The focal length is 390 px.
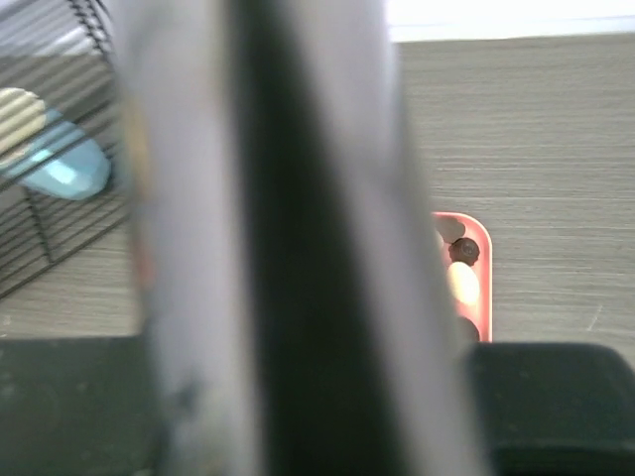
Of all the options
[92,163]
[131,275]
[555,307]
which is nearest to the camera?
[555,307]

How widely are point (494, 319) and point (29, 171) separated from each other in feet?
1.441

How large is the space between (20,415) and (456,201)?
40.8cm

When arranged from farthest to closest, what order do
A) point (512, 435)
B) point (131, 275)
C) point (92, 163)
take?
point (131, 275)
point (92, 163)
point (512, 435)

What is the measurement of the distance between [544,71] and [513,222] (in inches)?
7.16

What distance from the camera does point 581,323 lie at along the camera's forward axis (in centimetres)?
35.1

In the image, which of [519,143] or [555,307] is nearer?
[555,307]

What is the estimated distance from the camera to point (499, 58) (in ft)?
1.439

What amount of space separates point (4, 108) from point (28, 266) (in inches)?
7.46

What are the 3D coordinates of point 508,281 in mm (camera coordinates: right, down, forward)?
(182, 42, 371)

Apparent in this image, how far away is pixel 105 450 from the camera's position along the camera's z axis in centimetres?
2.9

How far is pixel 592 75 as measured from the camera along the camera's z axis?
0.416 metres

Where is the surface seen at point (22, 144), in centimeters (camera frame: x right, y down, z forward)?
(-26.5, -8.3, 34.3)

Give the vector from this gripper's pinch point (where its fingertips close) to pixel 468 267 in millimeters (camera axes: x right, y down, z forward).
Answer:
(143, 10, 215)

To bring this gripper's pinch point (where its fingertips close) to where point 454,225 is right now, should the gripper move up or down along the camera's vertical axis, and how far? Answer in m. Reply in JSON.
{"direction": "up", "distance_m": 0.030}

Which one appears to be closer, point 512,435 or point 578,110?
point 512,435

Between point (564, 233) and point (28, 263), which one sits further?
point (28, 263)

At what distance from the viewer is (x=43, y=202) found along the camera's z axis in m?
0.471

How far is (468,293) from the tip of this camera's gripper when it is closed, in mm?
251

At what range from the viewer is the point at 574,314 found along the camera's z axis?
0.354 meters

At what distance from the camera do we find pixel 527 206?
38.7 cm

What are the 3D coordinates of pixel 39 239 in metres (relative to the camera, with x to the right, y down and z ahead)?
(-0.334, 0.002, 0.459)

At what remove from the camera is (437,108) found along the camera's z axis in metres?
0.433

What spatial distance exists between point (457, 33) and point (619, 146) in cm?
21.6

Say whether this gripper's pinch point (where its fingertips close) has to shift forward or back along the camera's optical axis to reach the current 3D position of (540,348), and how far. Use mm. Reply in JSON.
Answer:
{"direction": "back", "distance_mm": 115}

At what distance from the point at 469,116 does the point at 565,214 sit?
0.465ft

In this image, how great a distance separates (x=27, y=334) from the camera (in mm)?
433
